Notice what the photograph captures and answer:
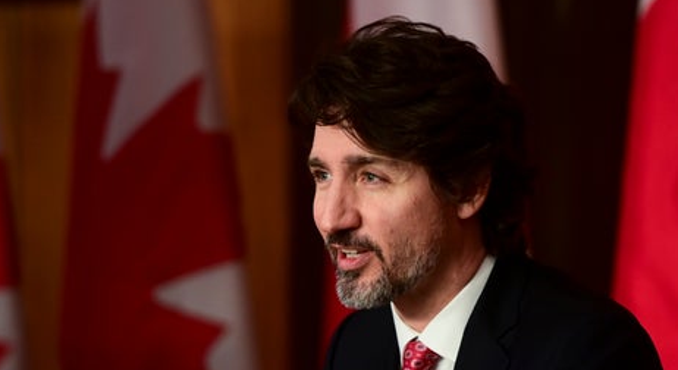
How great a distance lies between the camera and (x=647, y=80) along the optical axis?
537 centimetres

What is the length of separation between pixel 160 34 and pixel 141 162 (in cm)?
32

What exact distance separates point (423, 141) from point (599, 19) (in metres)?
3.66

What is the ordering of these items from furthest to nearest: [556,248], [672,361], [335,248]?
[556,248] → [672,361] → [335,248]

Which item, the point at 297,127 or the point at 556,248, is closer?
the point at 297,127

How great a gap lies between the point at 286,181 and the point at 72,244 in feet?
4.95

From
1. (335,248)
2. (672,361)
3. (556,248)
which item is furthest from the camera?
(556,248)

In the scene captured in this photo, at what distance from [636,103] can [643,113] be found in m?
0.08

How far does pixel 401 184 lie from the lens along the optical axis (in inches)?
132

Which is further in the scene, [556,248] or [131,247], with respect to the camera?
[556,248]

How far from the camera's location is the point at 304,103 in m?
3.47

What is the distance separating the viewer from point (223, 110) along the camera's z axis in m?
5.99

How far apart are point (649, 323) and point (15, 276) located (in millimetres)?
1654

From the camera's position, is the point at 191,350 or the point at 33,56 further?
the point at 33,56

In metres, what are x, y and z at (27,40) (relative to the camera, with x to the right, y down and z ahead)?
(-0.98, -0.46, 7.48)

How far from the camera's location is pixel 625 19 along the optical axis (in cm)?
684

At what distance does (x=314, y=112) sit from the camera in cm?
341

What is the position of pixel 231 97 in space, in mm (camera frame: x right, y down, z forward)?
(-333, -270, 7329)

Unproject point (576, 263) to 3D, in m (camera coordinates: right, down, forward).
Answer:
(0.71, 0.23, 7.06)

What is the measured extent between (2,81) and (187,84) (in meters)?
1.72

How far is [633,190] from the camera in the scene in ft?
17.6

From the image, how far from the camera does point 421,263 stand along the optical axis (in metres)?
3.35

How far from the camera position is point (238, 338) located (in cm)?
588
